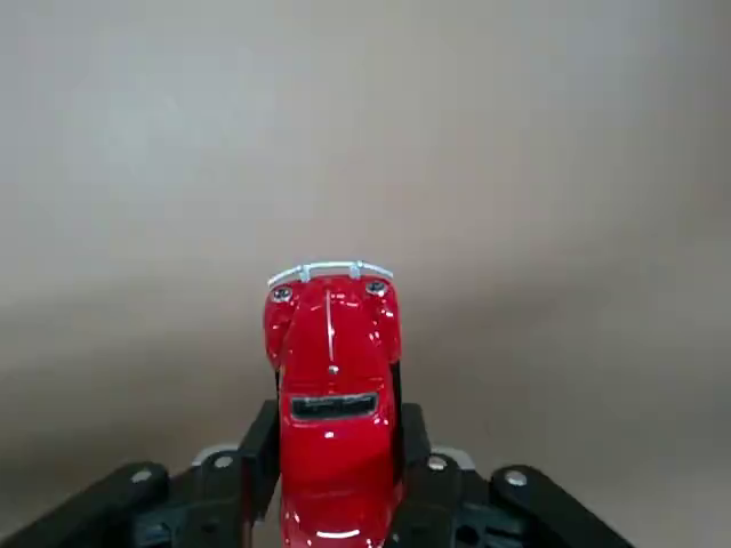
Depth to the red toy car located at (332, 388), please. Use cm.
12.2 cm.
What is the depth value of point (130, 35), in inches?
The depth is 13.4 in.
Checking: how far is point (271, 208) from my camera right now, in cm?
Its depth is about 36.8 cm.
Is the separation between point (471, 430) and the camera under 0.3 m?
no
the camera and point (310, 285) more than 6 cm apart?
yes
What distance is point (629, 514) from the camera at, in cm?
43.6 cm from the camera.
